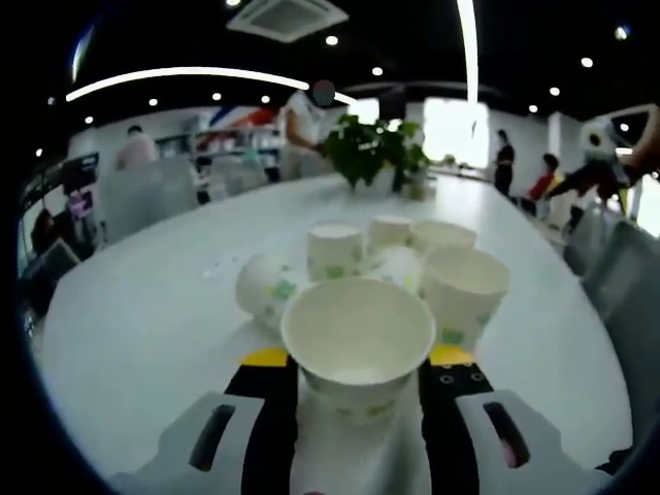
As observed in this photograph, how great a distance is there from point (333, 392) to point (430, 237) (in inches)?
6.51

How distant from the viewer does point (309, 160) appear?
132.3 centimetres

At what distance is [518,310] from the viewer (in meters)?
0.213

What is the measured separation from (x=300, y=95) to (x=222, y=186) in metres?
1.380

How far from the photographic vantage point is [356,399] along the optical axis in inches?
3.19

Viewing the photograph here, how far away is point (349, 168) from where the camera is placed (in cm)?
68.8

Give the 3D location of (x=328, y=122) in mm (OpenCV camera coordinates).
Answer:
(-598, -3551, 5174)

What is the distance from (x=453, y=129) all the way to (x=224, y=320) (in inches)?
211.33

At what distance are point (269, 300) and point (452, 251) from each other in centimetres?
15.9

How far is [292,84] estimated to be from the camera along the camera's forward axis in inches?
129.74

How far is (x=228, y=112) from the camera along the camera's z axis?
12.138 feet

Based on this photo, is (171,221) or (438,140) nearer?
(171,221)

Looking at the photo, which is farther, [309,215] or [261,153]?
[261,153]

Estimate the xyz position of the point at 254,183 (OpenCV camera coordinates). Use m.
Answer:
(-1.138, -0.832, 2.327)

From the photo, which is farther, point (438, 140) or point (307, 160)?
point (438, 140)

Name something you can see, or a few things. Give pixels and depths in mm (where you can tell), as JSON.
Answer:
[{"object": "open upright cup", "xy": [464, 292], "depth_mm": 118}, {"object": "upright paper cup", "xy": [359, 345], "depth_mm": 129}, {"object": "white bench", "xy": [134, 341]}]

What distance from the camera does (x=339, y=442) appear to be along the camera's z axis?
106mm

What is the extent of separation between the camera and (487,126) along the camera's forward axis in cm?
359.7
